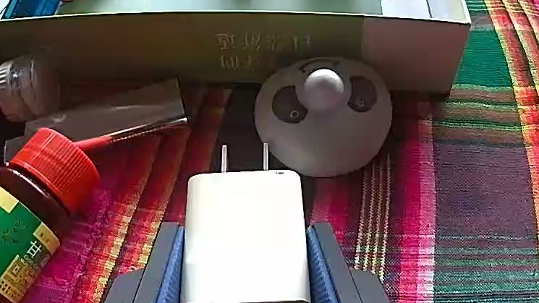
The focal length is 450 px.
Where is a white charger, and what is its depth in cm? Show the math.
Pixel: (246, 247)
Opposite edges: (184, 238), (305, 232)
Apparent size = sqrt((305 - 184)**2 + (238 - 232)**2) = 121 px
Real size ~ 3.1 cm
Distance = focal length * real size / apparent size = 450 * 3.1 / 121 = 11.5 cm
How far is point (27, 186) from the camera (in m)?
0.122
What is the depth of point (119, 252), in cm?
13.5
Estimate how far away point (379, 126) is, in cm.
13.9
